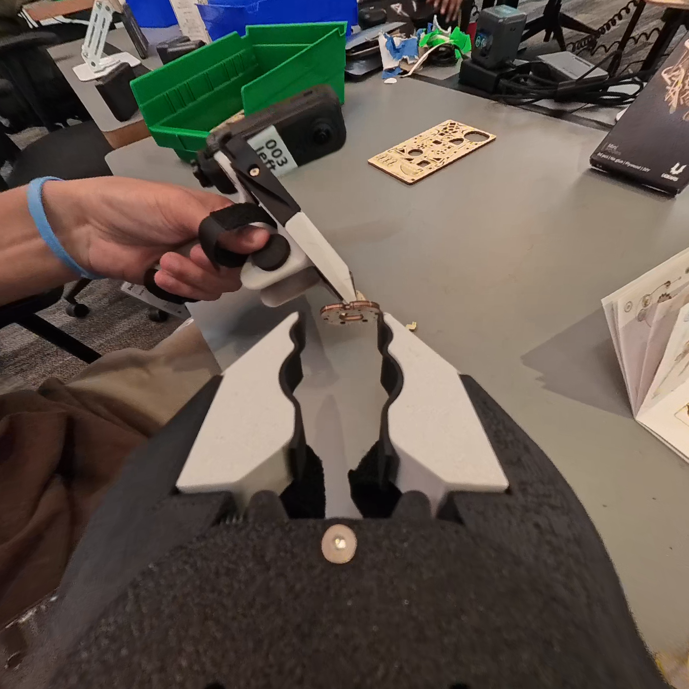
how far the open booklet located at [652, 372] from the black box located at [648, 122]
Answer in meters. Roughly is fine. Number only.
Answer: 0.31
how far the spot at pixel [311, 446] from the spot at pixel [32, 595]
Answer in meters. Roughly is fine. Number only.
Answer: 0.16
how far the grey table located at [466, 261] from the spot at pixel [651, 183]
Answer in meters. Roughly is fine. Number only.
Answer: 0.22
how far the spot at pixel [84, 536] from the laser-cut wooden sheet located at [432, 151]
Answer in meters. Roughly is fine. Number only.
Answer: 0.50
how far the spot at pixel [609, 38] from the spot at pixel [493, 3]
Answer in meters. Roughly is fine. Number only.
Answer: 0.87
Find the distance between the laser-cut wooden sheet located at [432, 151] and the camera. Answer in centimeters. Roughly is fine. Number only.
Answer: 41
